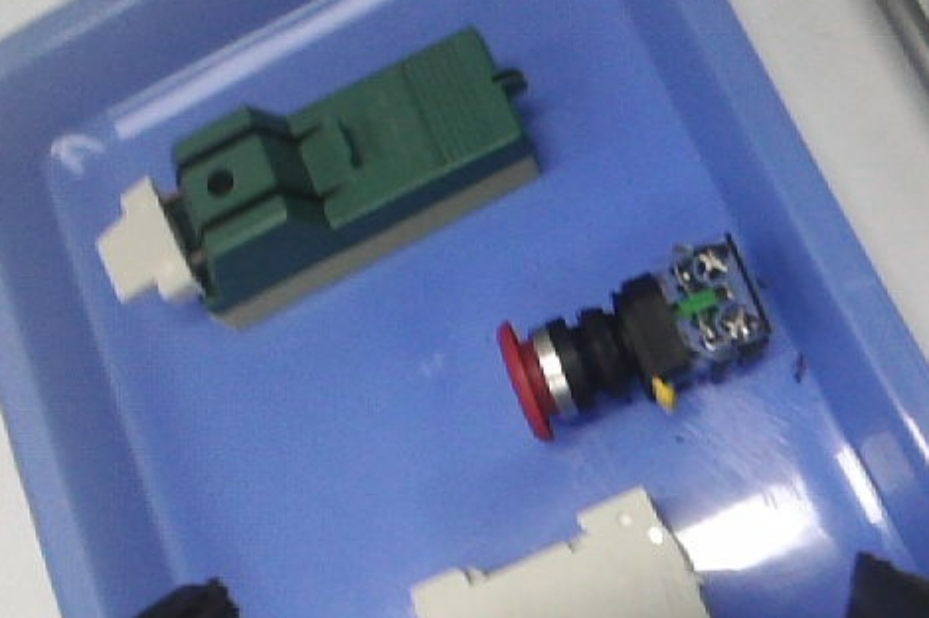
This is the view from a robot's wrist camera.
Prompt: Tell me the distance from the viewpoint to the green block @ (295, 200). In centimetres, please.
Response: 29.4 centimetres

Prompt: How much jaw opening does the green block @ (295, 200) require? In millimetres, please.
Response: 51 millimetres

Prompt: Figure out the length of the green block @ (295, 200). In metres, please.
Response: 0.119 metres

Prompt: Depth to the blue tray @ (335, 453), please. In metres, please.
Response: 0.323 metres

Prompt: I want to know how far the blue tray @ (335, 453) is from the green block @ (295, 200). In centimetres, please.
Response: 8.3 centimetres

